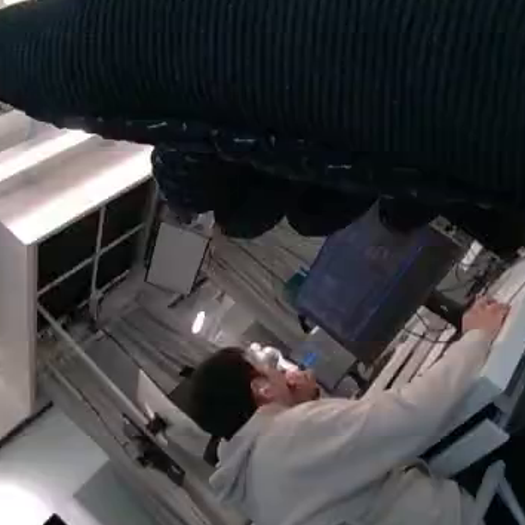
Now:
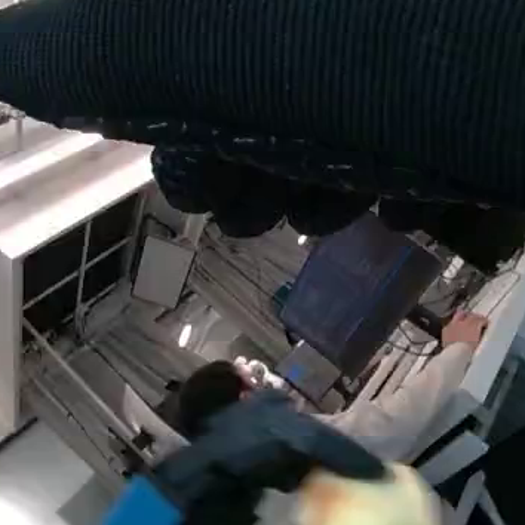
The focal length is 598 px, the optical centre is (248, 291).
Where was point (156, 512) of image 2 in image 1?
moved
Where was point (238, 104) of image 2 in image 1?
on the gripper
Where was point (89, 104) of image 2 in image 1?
on the gripper
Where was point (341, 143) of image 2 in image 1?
on the gripper
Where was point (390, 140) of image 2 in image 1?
on the gripper
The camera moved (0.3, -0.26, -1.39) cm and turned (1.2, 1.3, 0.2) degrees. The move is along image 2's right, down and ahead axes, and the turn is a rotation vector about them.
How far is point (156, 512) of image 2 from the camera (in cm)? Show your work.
Match in image 1: it moved, so can't triangulate
Depth by eye ≈ 21.9 cm
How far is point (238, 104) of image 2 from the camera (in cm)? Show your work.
Match in image 1: it moves with the camera, so can't triangulate
Depth by eye ≈ 7.3 cm
